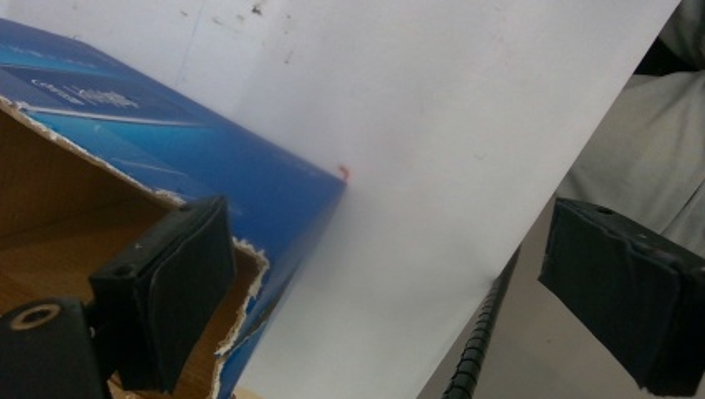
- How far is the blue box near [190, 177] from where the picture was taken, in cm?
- 14.8cm.
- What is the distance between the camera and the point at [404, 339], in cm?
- 30.5cm.
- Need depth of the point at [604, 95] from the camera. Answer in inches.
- 9.8in.
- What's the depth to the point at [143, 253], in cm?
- 6.6cm.
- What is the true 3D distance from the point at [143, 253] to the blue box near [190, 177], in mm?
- 88mm.
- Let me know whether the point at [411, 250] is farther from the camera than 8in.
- Yes.
